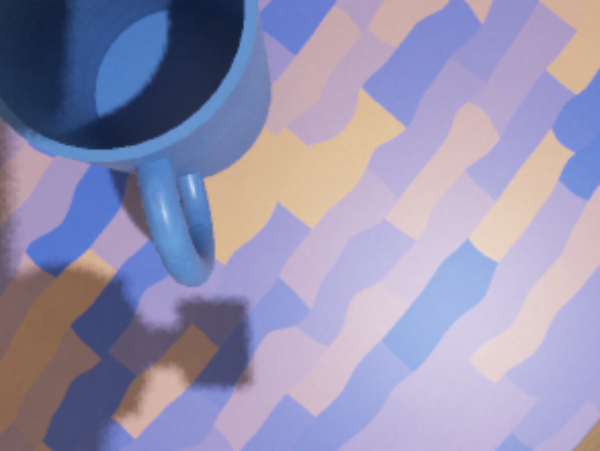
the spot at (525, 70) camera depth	26.4 cm
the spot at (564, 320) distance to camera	26.6 cm
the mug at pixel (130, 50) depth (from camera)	25.7 cm
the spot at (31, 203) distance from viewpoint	26.2 cm
